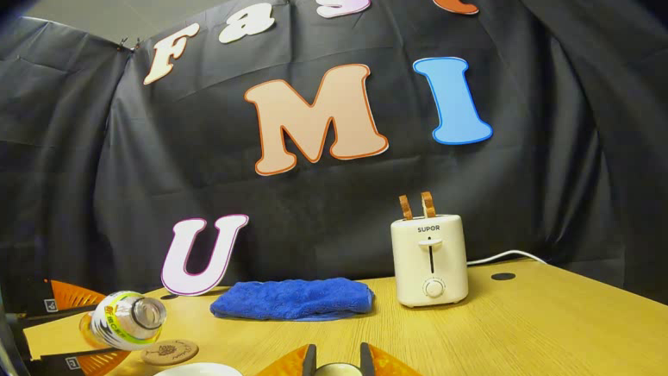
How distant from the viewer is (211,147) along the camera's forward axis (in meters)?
0.926

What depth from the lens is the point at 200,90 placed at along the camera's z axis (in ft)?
3.161

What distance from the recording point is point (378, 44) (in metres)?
0.815

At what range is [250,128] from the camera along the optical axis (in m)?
0.887

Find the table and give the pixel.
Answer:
[562, 359]

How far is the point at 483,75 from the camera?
2.221ft

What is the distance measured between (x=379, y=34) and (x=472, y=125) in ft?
1.569

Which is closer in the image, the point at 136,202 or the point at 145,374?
the point at 145,374

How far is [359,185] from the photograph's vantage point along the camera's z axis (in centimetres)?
79.5

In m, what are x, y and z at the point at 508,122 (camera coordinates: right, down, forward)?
(0.476, -0.227, 0.640)

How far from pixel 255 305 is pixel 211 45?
117.5 centimetres

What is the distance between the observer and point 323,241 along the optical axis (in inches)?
32.21

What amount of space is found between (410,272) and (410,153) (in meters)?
0.426

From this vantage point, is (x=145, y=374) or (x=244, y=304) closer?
(x=145, y=374)

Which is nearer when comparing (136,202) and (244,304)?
(244,304)

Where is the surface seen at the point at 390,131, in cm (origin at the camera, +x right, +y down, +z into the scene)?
(16.1, -19.0, 78.3)

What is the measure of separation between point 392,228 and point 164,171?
0.925 m

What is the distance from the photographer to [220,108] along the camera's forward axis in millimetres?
926
